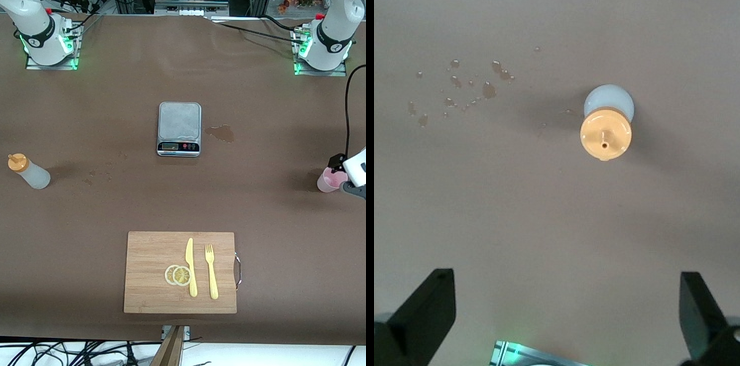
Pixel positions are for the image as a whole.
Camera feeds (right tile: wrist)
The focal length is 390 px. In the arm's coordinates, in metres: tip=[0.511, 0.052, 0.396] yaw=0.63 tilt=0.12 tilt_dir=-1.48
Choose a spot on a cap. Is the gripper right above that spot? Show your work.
Cap: pixel (604, 137)
Going straight down, the gripper lands at: (597, 147)
Offset right in the picture ≈ 0.007 m
Offset up in the picture ≈ 0.010 m
Picture right, in the arm's axes = (cos(yaw), sin(yaw)) = (cos(0.63), sin(0.63)) = (0.808, 0.589)
Picture up, in the arm's axes = (-sin(yaw), cos(yaw)) = (-0.589, 0.808)
Move = offset right × picture right + offset up × picture up = 0.007 × (0.808, 0.589) + 0.010 × (-0.589, 0.808) = (0.000, 0.012) m
New position = tip + move = (0.511, 0.052) + (0.000, 0.012) = (0.511, 0.064) m
Distance to move = √(0.000² + 0.012²) = 0.012 m
Lined up (within 0.02 m)? 0.012 < 0.02, so yes
